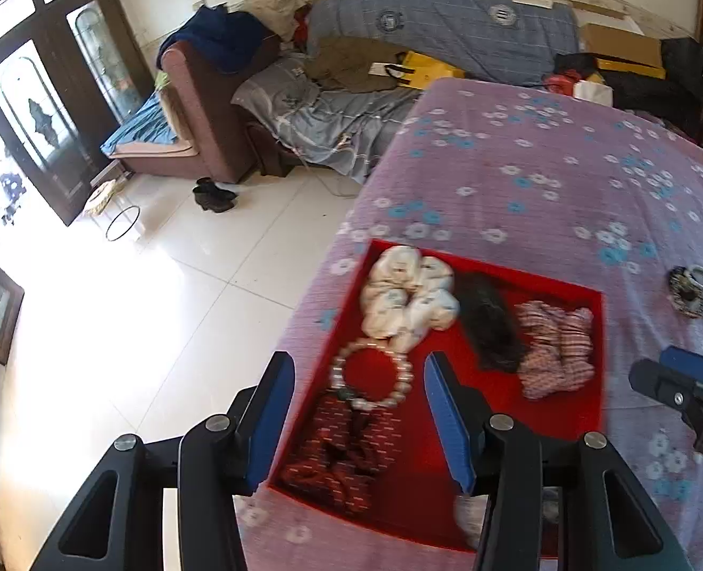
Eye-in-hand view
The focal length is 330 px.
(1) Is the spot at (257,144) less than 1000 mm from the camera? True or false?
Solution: False
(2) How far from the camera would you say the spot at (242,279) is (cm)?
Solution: About 140 cm
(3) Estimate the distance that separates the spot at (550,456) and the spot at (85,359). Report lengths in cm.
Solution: About 198 cm
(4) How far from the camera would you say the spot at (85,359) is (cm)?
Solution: About 131 cm
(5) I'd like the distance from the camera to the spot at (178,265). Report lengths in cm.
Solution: About 154 cm
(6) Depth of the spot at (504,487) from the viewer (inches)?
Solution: About 2 in
